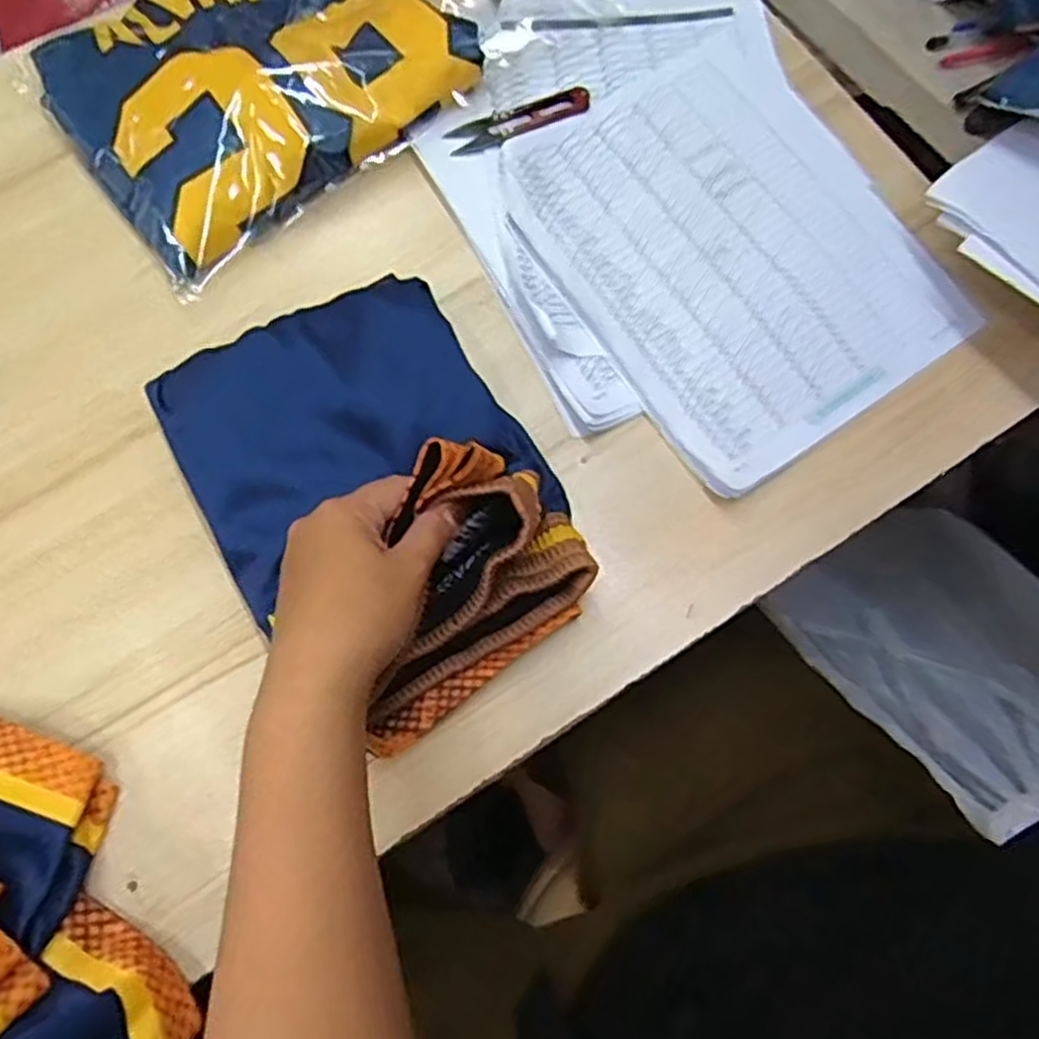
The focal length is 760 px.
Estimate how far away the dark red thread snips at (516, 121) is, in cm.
52.2
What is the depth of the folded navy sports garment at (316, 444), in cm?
41.8
